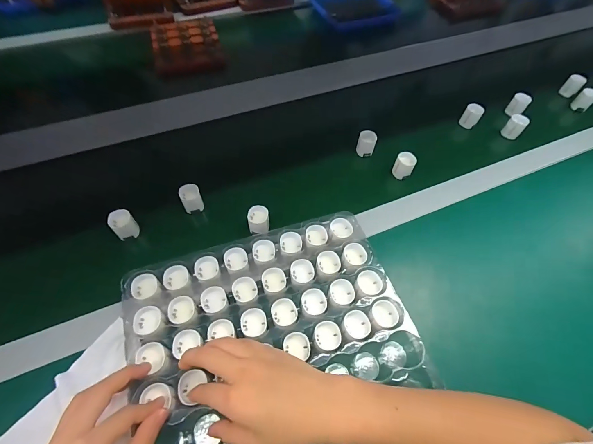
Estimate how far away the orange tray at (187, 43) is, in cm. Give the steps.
Edges: (152, 51), (219, 42)
Real size ≈ 16.4 cm
Apparent size = √((219 − 152)² + (51 − 42)²) = 68 px
Focal length ≈ 300 px
Depth = focal length × real size / apparent size = 300 × 16.4 / 68 = 72.4 cm
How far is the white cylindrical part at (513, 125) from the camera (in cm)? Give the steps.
Edges: (524, 115), (505, 138)
Real size ≈ 5.7 cm
Apparent size = √((524 − 505)² + (138 − 115)²) = 30 px
Depth = focal length × real size / apparent size = 300 × 5.7 / 30 = 57.0 cm
